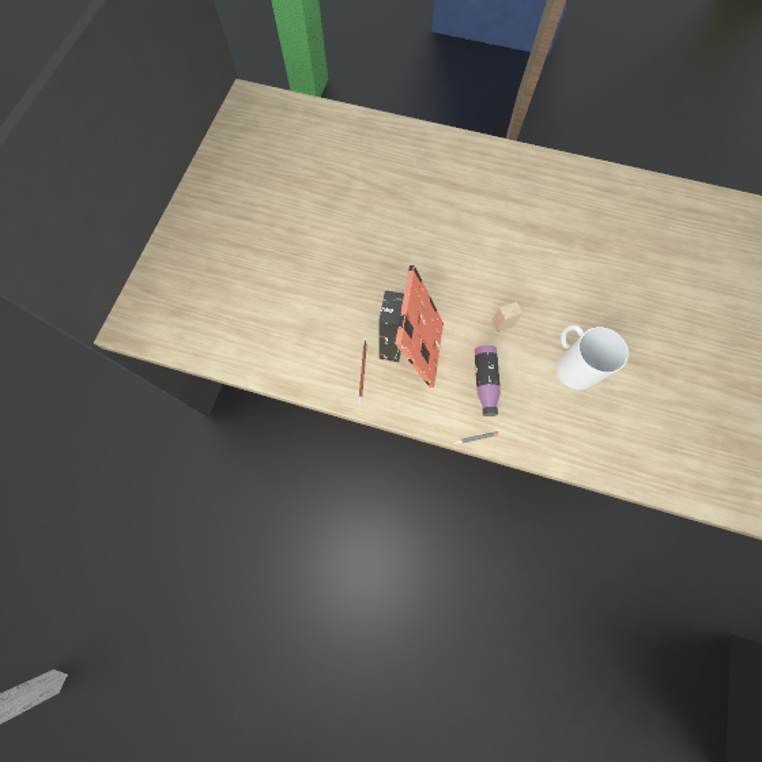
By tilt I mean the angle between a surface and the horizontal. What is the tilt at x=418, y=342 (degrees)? 69
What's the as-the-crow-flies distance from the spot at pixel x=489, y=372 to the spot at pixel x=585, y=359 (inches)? 8.8
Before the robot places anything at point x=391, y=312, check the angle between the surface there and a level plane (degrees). 0
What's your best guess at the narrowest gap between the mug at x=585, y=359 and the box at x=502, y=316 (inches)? 3.4
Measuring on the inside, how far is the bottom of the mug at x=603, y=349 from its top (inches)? 4.4
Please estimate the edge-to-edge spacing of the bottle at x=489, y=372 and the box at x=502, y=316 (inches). 2.0
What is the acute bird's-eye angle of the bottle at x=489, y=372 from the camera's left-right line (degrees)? 90
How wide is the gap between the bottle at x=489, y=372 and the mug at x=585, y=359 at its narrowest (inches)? 5.0
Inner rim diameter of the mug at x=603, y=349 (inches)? 3.4
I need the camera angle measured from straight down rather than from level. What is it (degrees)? 18
